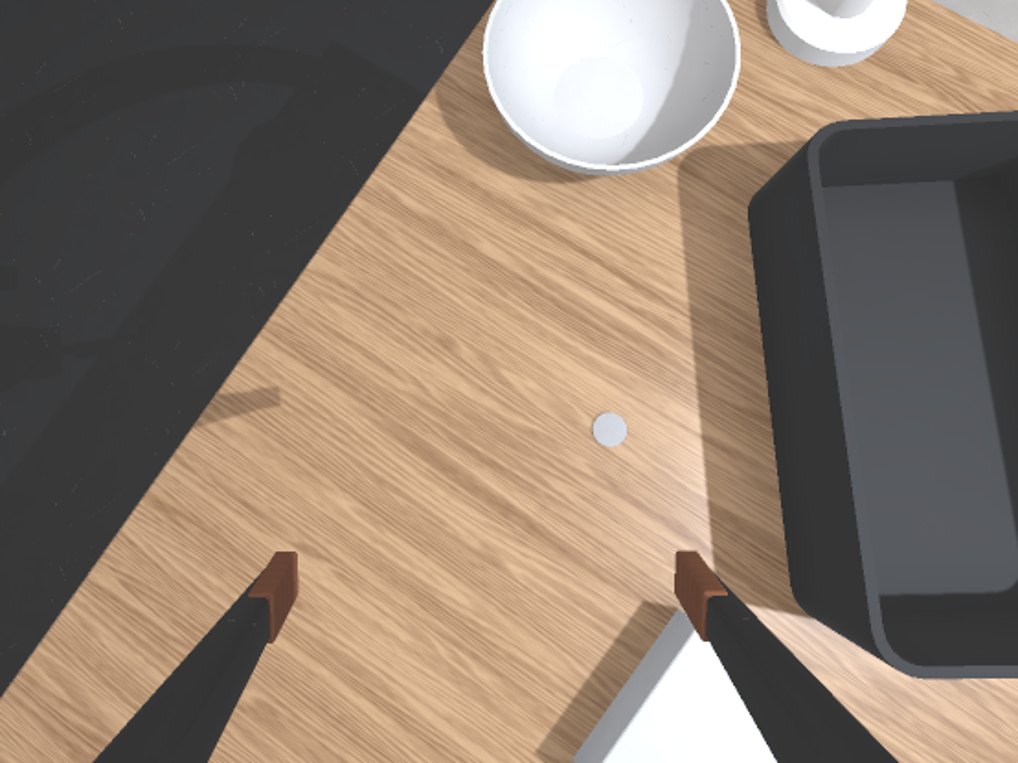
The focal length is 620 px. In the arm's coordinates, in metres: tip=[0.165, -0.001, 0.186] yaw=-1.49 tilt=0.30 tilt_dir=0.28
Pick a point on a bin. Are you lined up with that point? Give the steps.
Bin: at (925, 385)
Spot straight below the gripper: (505, 478)
Offset right in the image ≈ 0.275 m
Offset up in the image ≈ 0.059 m
Image right, in the arm's axes = (cos(yaw), sin(yaw)) = (cos(-1.49), sin(-1.49)) = (0.081, -0.997)
Image up, in the arm's axes = (-sin(yaw), cos(yaw)) = (0.997, 0.081)
Move = offset right * image right + offset up * image up = 0.275 * (0.081, -0.997) + 0.059 * (0.997, 0.081) = (0.081, -0.269) m
Target = tip + move = (0.165, -0.001) + (0.081, -0.269) = (0.246, -0.270) m
Length of the move = sqrt(0.081^2 + (-0.269)^2) = 0.281 m
Lined up (within 0.02 m)? 0.281 >= 0.02, so no
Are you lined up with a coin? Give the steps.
Coin: at (609, 429)
Spot straight below the gripper: (505, 478)
Offset right in the image ≈ 0.069 m
Offset up in the image ≈ 0.032 m
Image right, in the arm's axes = (cos(yaw), sin(yaw)) = (cos(-1.49), sin(-1.49)) = (0.081, -0.997)
Image up, in the arm's axes = (-sin(yaw), cos(yaw)) = (0.997, 0.081)
Move = offset right * image right + offset up * image up = 0.069 * (0.081, -0.997) + 0.032 * (0.997, 0.081) = (0.037, -0.066) m
Target = tip + move = (0.165, -0.001) + (0.037, -0.066) = (0.202, -0.067) m
Length of the move = sqrt(0.037^2 + (-0.066)^2) = 0.076 m
Lined up (within 0.02 m)? 0.076 >= 0.02, so no
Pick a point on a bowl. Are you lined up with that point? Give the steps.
Bowl: at (610, 56)
Spot straight below the gripper: (505, 478)
Offset right in the image ≈ 0.082 m
Offset up in the image ≈ 0.301 m
Image right, in the arm's axes = (cos(yaw), sin(yaw)) = (cos(-1.49), sin(-1.49)) = (0.081, -0.997)
Image up, in the arm's axes = (-sin(yaw), cos(yaw)) = (0.997, 0.081)
Move = offset right * image right + offset up * image up = 0.082 * (0.081, -0.997) + 0.301 * (0.997, 0.081) = (0.307, -0.057) m
Target = tip + move = (0.165, -0.001) + (0.307, -0.057) = (0.472, -0.058) m
Length of the move = sqrt(0.307^2 + (-0.057)^2) = 0.312 m
Lined up (within 0.02 m)? 0.312 >= 0.02, so no
